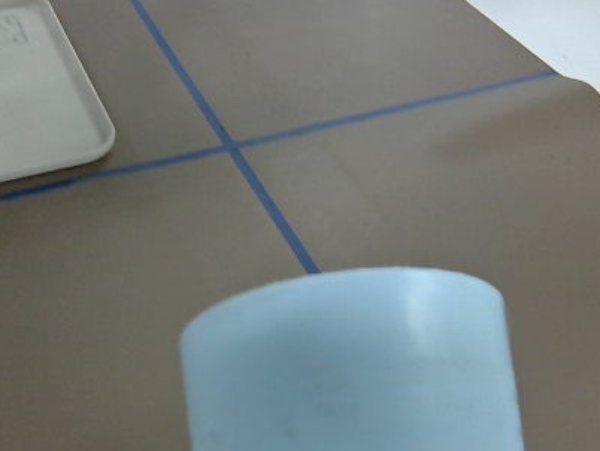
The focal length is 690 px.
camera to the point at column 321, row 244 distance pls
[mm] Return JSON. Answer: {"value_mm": 551}
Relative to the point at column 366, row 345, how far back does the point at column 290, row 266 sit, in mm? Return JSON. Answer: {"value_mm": 409}
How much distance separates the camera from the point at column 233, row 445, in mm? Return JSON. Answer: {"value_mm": 127}
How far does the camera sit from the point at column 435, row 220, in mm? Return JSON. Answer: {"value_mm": 583}
